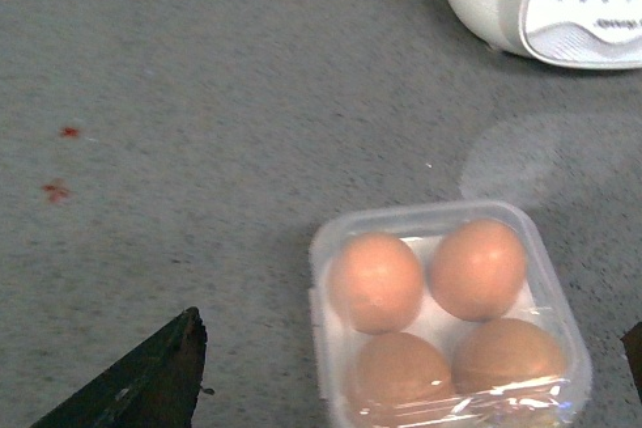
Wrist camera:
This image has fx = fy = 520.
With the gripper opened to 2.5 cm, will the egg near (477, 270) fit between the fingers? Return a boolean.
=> false
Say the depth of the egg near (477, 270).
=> Depth: 217 mm.
